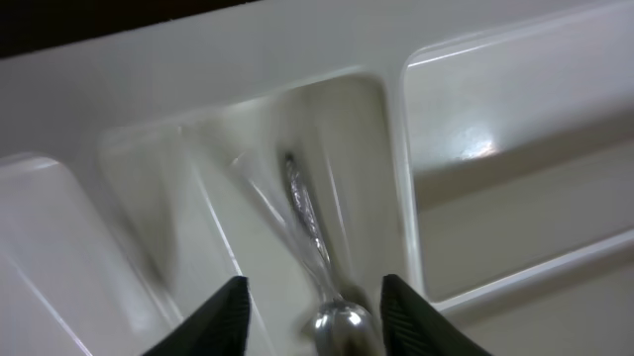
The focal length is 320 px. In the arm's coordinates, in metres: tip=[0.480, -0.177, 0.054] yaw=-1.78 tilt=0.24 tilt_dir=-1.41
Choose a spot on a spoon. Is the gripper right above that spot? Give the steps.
Spoon: at (301, 214)
Going straight down, the gripper lands at: (287, 204)
Offset right in the picture ≈ 0.007 m
Offset up in the picture ≈ -0.005 m
Picture right, in the arm's axes = (cos(yaw), sin(yaw)) = (cos(-1.78), sin(-1.78)) = (-0.208, -0.978)
Picture up, in the arm's axes = (-sin(yaw), cos(yaw)) = (0.978, -0.208)
Move = offset right × picture right + offset up × picture up = 0.007 × (-0.208, -0.978) + (-0.005) × (0.978, -0.208) = (-0.006, -0.006) m
New position = tip + move = (0.480, -0.177) + (-0.006, -0.006) = (0.474, -0.183) m
Length of the move = √((-0.006)² + (-0.006)²) = 0.008 m
Lined up (within 0.02 m)? 0.008 < 0.02, so yes
